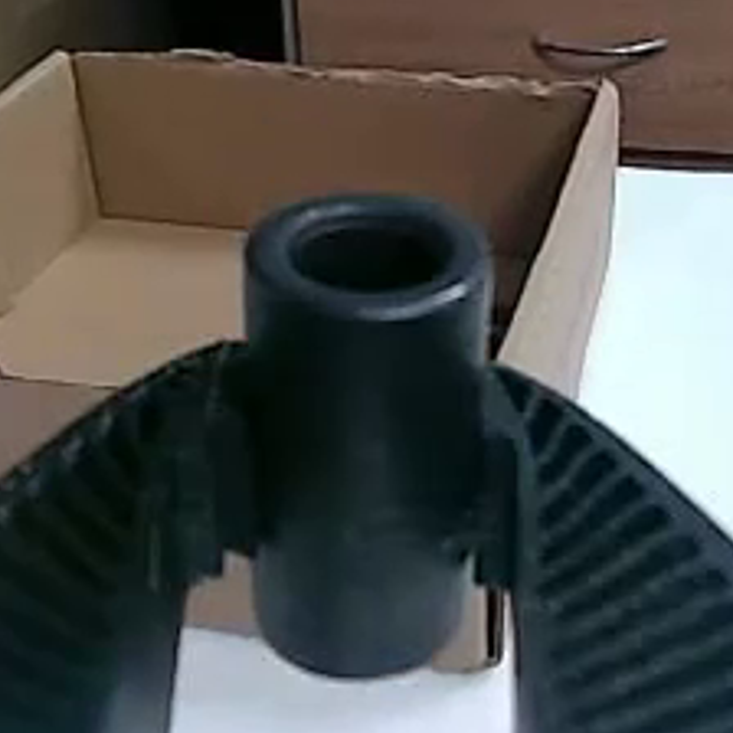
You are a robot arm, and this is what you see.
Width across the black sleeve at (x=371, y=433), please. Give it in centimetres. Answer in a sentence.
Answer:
Edge to edge, the black sleeve at (x=371, y=433) spans 2.0 centimetres.
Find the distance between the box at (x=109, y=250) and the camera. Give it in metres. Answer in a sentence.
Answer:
The depth of the box at (x=109, y=250) is 0.412 metres.
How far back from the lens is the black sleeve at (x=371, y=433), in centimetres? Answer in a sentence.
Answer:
Looking through the camera, the black sleeve at (x=371, y=433) is about 11.3 centimetres away.
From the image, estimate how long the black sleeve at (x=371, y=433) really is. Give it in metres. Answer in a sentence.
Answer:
The span of the black sleeve at (x=371, y=433) along its longest direction is 0.041 metres.
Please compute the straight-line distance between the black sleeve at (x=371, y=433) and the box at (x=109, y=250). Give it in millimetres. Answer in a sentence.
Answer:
In the real scene, the black sleeve at (x=371, y=433) and the box at (x=109, y=250) are separated by 310 millimetres, point to point.
